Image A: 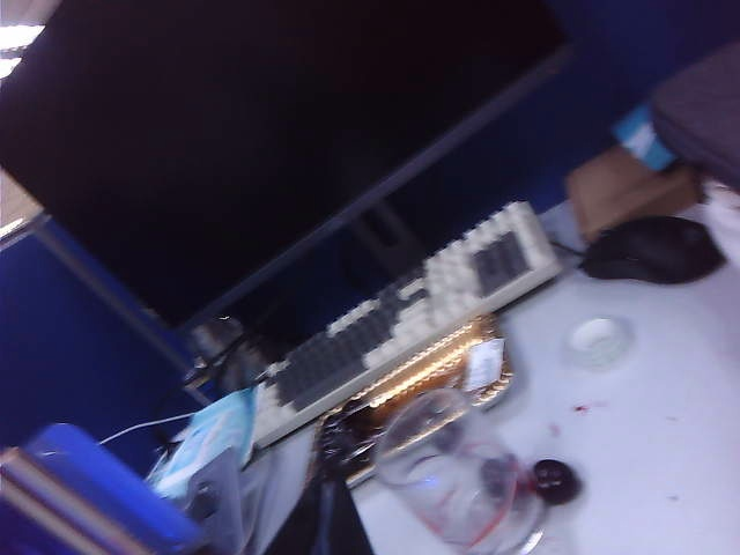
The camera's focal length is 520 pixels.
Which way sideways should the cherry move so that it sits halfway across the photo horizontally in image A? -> left
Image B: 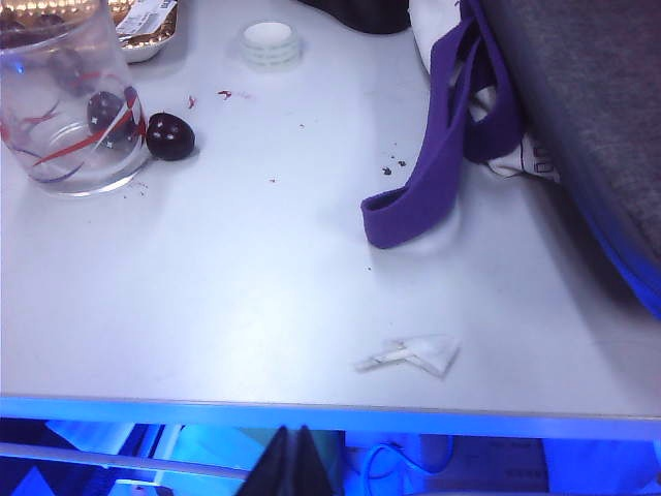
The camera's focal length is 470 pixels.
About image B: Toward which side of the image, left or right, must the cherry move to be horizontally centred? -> right
